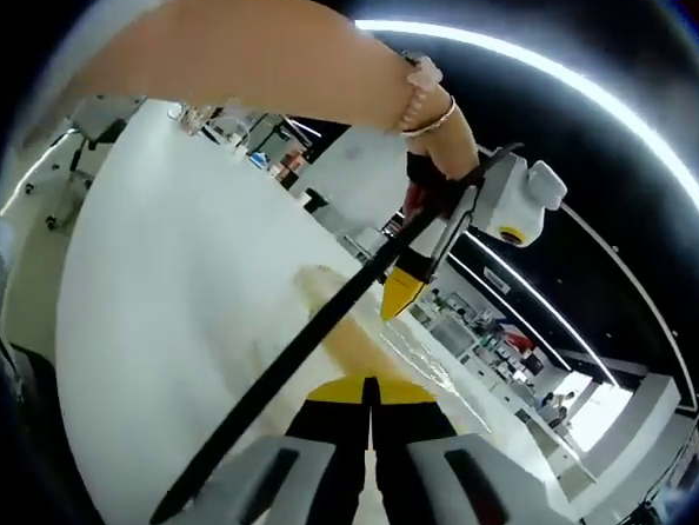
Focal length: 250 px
If I'm looking through this camera, how far away is pixel (272, 123)? I need it in metres.

5.80

What's the as-the-crow-flies distance from pixel (574, 351) to pixel (166, 172)? I need it in metres.

6.53

What depth does the camera see pixel (345, 205) at? I need it in metres.

3.11

Can you tell me which is farther away, pixel (467, 298) or pixel (534, 364)?

pixel (467, 298)

i need the depth for pixel (166, 172)
I need it in metres.

0.29

